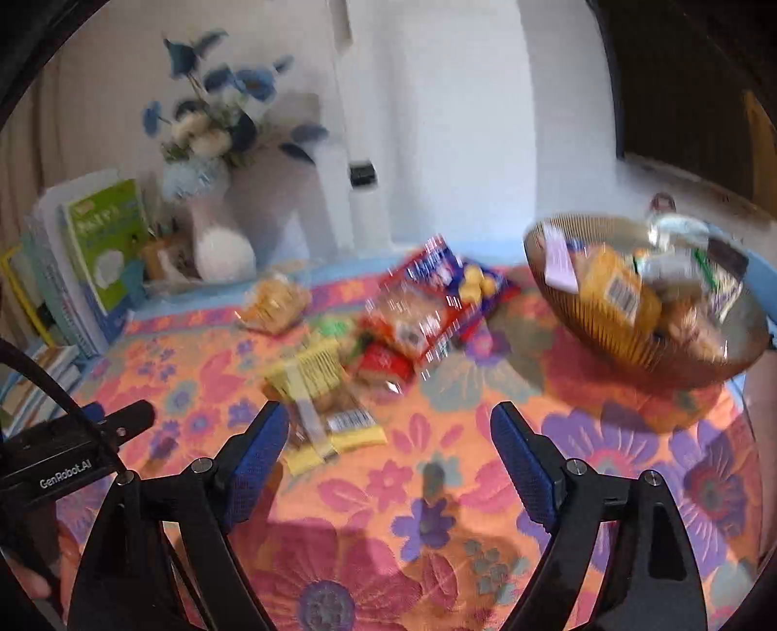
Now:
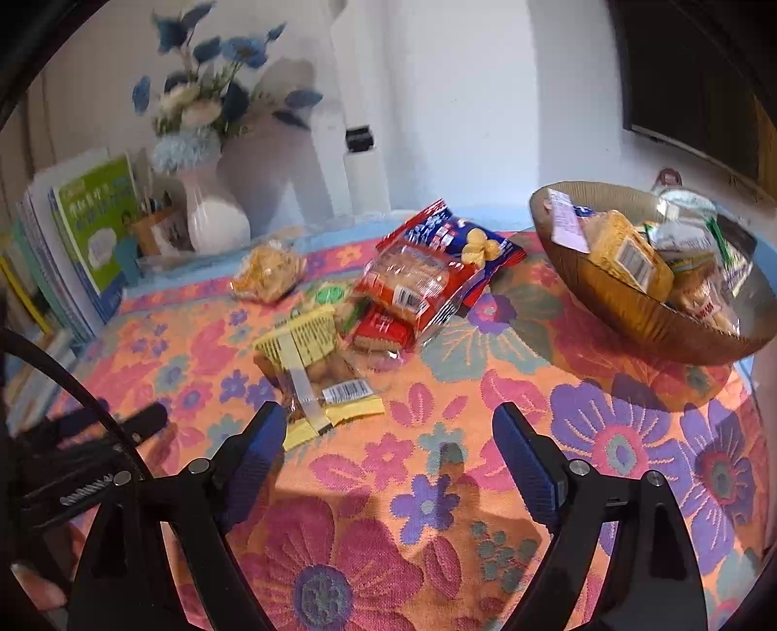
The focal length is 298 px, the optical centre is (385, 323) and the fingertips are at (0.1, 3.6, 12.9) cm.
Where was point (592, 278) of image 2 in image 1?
[582, 312]
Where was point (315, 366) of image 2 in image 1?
[321, 398]
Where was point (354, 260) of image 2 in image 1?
[357, 296]
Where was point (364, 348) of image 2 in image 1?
[367, 381]
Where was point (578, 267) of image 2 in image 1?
[569, 302]
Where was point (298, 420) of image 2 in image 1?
[304, 445]
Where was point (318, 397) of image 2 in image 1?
[324, 427]
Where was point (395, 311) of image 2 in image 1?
[396, 347]
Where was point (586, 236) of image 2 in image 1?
[576, 273]
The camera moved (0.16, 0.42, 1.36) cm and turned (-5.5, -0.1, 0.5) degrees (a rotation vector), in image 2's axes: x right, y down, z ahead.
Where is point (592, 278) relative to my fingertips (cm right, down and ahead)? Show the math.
Match in image 1: (582, 312)
Lens distortion: too large to triangulate
Estimated depth ≈ 14.2 cm
Right of the camera ≈ 12.0 cm
Down from the camera ≈ -2.7 cm
Offset = (right, down, depth) - fingertips = (12.0, -2.7, 14.2) - (0.1, 3.6, 12.9) = (11.9, -6.3, 1.3) cm
Between the fingers? no
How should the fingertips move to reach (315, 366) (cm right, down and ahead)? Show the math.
Match in image 1: (321, 398)
Lens distortion: small
Without the rotation = (321, 398) rotated by (5.5, 0.1, -0.5) degrees = (323, 369)
Shift in x = 323 - 315 = 8 px, too small to triangulate
Estimated depth ≈ 17.2 cm
Right of the camera ≈ -4.2 cm
Down from the camera ≈ 2.6 cm
Offset = (right, down, depth) - fingertips = (-4.2, 2.6, 17.2) - (0.1, 3.6, 12.9) = (-4.3, -1.0, 4.3) cm
Between the fingers? no
